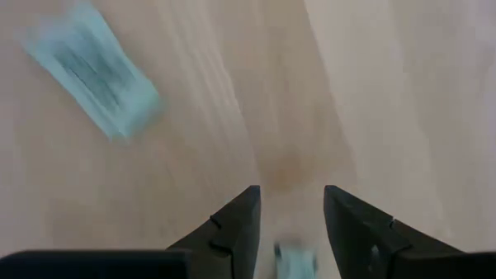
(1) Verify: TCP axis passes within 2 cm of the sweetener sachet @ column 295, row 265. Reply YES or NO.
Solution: NO
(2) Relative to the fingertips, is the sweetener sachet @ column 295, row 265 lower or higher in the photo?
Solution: The sweetener sachet @ column 295, row 265 is lower in the photo.
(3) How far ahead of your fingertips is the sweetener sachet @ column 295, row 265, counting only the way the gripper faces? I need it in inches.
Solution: I'd say 0.3 in.
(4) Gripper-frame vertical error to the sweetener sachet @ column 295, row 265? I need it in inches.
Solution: It's 1.7 in down in the gripper's frame.
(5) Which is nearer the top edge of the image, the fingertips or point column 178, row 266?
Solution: The fingertips are closer to the top edge than point column 178, row 266.
